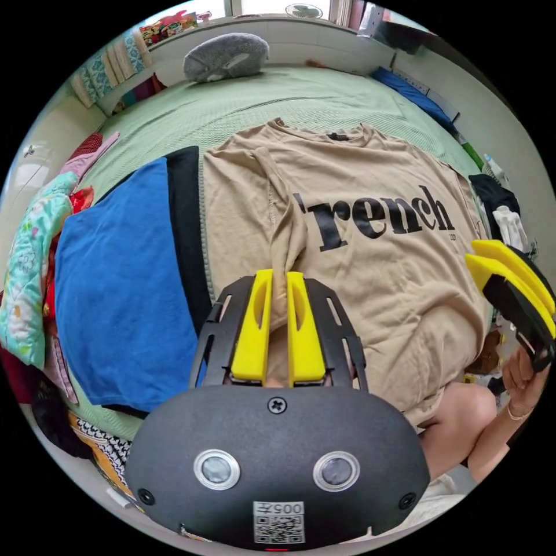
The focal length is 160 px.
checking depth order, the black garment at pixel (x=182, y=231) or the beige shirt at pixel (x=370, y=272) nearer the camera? the black garment
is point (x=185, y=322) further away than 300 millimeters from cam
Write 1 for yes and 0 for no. 0
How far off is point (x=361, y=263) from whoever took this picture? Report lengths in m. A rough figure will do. 0.19 meters
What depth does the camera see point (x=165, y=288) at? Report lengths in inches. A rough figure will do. 6 inches
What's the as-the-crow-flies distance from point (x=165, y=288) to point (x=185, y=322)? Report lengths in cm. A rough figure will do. 4 centimeters
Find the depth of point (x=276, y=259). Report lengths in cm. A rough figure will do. 18 centimeters
